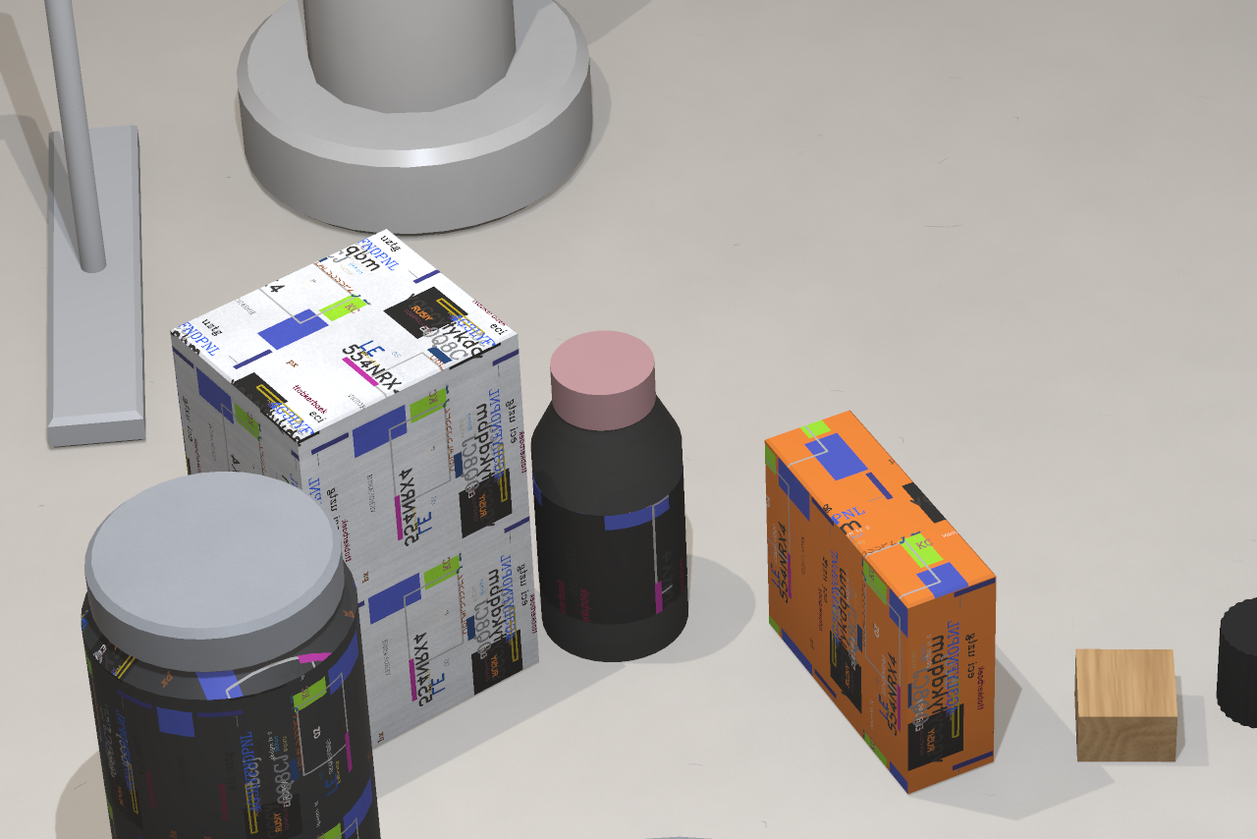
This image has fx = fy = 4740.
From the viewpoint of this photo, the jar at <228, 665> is 1.2 m away.
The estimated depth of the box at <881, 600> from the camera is 1.3 m.
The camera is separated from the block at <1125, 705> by 1.4 m.
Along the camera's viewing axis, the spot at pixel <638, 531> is 1.4 m out.
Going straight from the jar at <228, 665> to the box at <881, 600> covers 0.2 m.
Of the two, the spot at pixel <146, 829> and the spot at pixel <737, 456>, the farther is the spot at pixel <737, 456>.
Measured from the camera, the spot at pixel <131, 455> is 1.5 m away.
